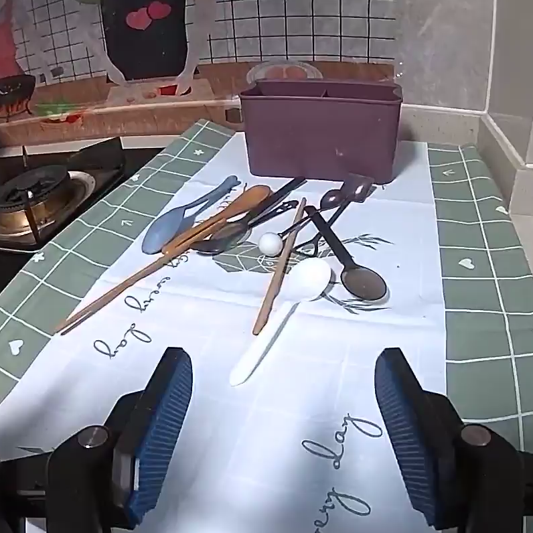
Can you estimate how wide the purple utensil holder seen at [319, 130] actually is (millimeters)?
About 180 millimeters.

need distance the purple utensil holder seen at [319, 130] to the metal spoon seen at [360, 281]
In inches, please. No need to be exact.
About 8 inches, straight-line.

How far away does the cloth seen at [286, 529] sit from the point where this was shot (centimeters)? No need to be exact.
It's 18 centimeters away.

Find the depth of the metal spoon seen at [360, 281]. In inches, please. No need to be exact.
Close to 13 inches.

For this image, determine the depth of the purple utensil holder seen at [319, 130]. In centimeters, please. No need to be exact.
46 centimeters.

